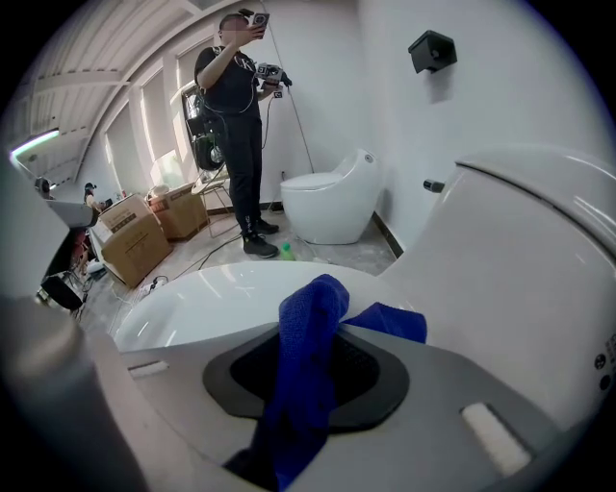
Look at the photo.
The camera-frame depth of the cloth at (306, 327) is 8.0 cm.
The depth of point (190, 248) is 120.4 cm.
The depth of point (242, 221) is 90.9 cm.
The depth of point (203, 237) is 135.3 cm.
